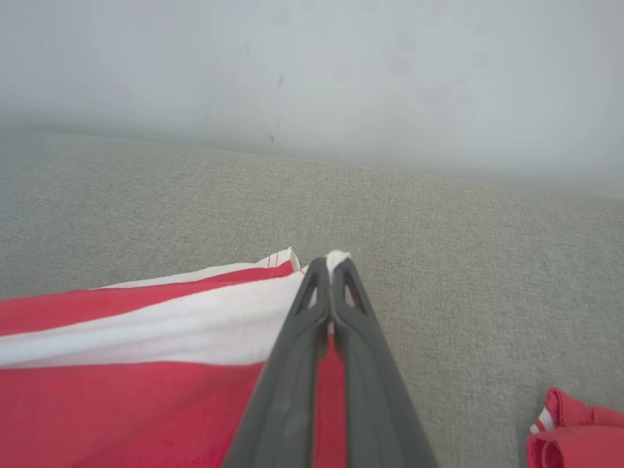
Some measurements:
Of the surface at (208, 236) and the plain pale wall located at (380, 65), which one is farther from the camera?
The plain pale wall located at (380, 65)

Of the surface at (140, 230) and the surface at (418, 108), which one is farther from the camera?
The surface at (418, 108)

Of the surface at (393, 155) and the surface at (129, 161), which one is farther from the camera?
The surface at (393, 155)

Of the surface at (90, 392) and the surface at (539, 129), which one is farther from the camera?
The surface at (539, 129)

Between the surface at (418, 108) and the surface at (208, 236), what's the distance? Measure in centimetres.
28.6 centimeters

